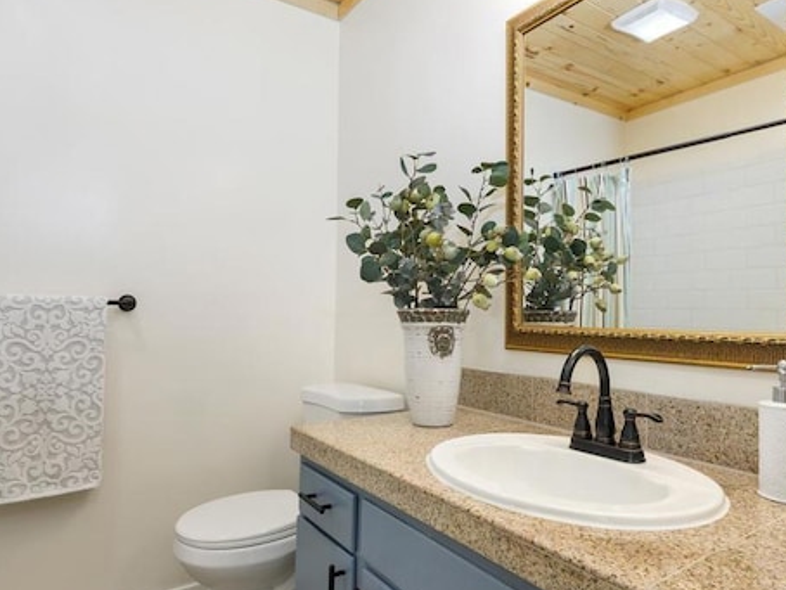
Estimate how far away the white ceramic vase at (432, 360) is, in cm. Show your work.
Edge pixels: (432, 308), (432, 427)
Real span ≈ 30.6 cm
Apparent span = 427 - 308 = 119 px
Focal length ≈ 520 px
Depth = focal length * real span / apparent span = 520 * 30.6 / 119 = 133.7 cm
